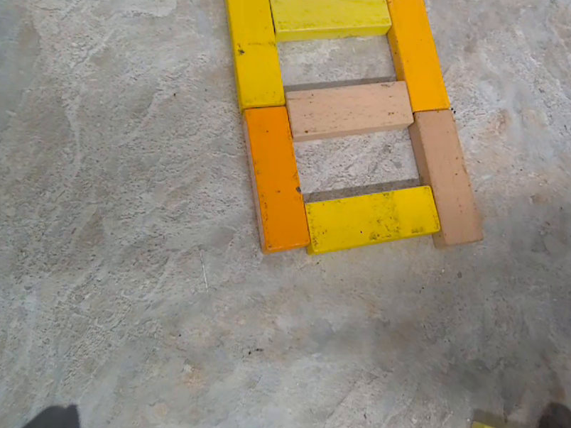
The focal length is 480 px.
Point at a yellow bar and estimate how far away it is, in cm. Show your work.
Position in the image: (365, 220)
Edge pixels: (308, 229), (436, 208)
Span in the image = √((436 − 308)² + (229 − 208)²) = 130 px
Physical span ≈ 8.7 cm
Distance = focal length × physical span / span in the image = 480 × 8.7 / 130 = 32.1 cm
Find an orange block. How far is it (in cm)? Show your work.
Position in the image: (280, 208)
Edge pixels: (265, 107), (286, 249)
Span in the image = √((286 − 265)² + (249 − 107)²) = 144 px
Physical span ≈ 8.6 cm
Distance = focal length × physical span / span in the image = 480 × 8.6 / 144 = 28.7 cm
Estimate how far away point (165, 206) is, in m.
0.290
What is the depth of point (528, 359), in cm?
31.3
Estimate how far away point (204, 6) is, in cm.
33.5
